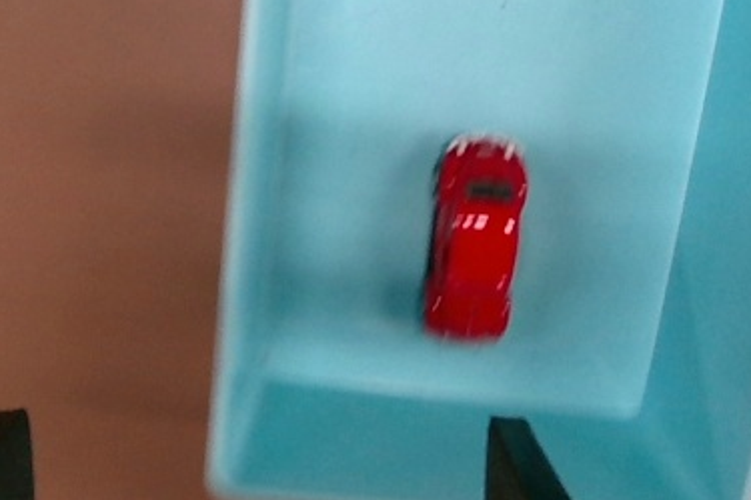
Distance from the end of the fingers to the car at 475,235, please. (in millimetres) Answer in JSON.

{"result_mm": 220}

